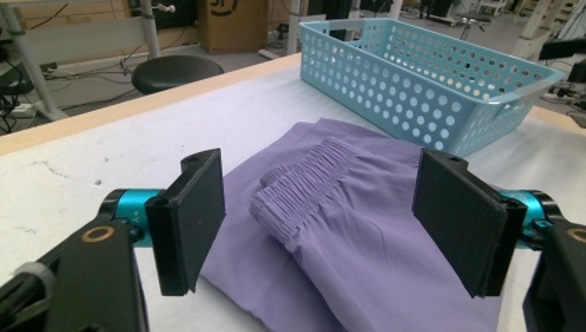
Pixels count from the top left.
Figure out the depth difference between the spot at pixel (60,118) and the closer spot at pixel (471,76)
Roughly 101.4 centimetres farther from the camera.
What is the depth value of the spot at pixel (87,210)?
Looks like 23.5 centimetres.
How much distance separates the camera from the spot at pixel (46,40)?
Somewhere near 139.4 centimetres.
